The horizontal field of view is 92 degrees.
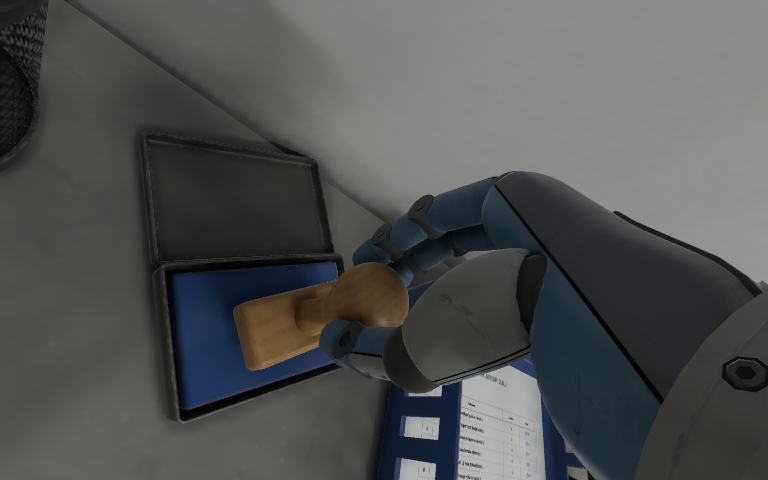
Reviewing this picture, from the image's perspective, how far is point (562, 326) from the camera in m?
0.064

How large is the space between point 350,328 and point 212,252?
11.5cm

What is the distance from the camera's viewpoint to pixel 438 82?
0.198 m

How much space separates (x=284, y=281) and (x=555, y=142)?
0.180 metres

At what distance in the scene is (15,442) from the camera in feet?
0.446

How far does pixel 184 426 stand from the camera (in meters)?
0.174

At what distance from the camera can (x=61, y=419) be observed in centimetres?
14.6

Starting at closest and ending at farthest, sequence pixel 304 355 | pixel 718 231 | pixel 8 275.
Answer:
1. pixel 8 275
2. pixel 304 355
3. pixel 718 231

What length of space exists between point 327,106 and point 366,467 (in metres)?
0.227

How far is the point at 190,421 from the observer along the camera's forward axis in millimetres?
162

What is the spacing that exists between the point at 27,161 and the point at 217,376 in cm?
12.6

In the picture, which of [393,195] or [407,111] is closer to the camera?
[407,111]

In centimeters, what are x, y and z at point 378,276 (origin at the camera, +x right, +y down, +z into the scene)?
(-0.2, 1.4, 14.2)

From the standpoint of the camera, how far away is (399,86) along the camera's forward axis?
20.4 cm

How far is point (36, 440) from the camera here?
140mm

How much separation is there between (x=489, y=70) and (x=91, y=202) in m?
0.203

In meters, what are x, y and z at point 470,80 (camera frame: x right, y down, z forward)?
(0.045, -0.084, 0.194)

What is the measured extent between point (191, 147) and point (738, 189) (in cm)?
32.8

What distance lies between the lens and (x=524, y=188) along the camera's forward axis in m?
0.101

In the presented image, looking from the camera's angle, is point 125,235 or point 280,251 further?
point 280,251

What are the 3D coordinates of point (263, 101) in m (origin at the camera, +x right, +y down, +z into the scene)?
(-0.075, -0.086, 0.229)

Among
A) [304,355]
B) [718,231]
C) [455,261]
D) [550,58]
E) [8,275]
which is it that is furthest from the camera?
[455,261]
